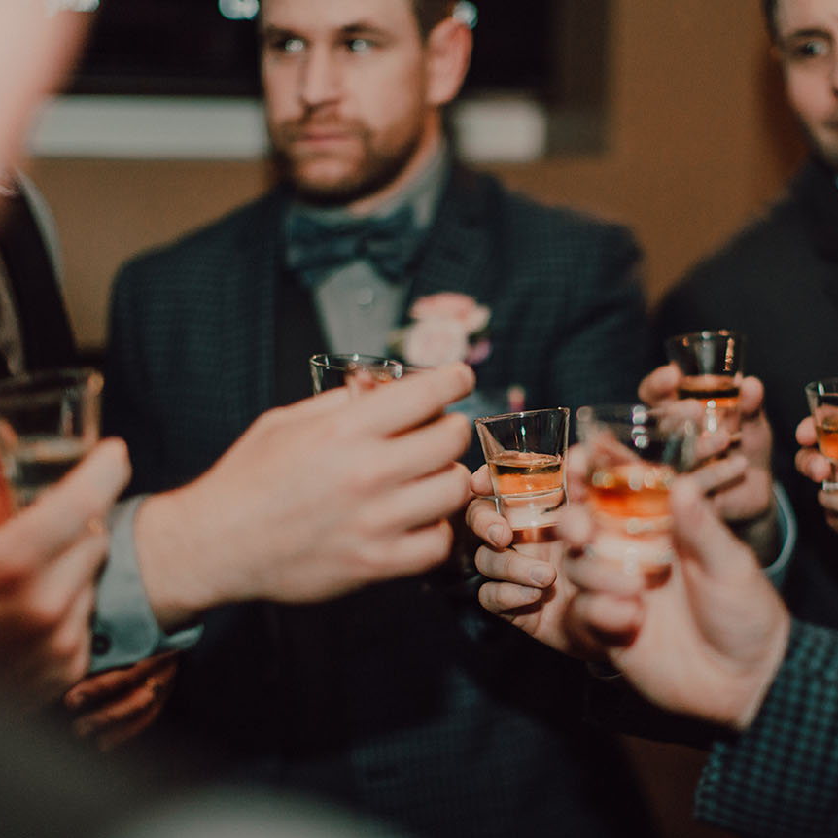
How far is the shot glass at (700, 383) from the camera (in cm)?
180.2
